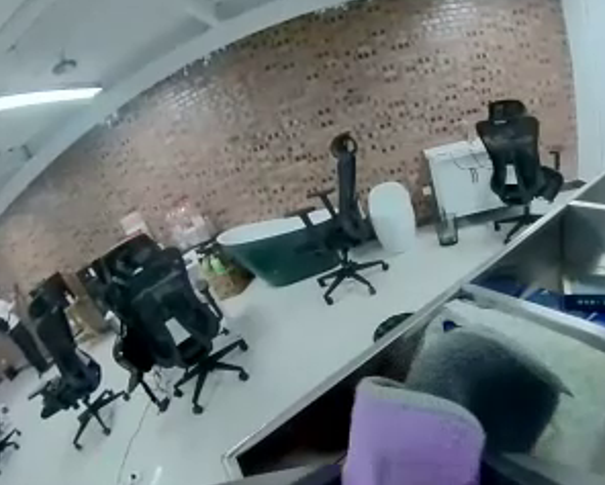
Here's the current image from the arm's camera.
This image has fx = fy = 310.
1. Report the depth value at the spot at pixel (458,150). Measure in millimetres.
2764
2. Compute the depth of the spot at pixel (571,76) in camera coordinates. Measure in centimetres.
247.7
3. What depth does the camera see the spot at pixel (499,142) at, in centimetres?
205.9
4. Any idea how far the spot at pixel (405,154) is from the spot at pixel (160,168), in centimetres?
265.4
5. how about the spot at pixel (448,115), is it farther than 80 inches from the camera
Yes
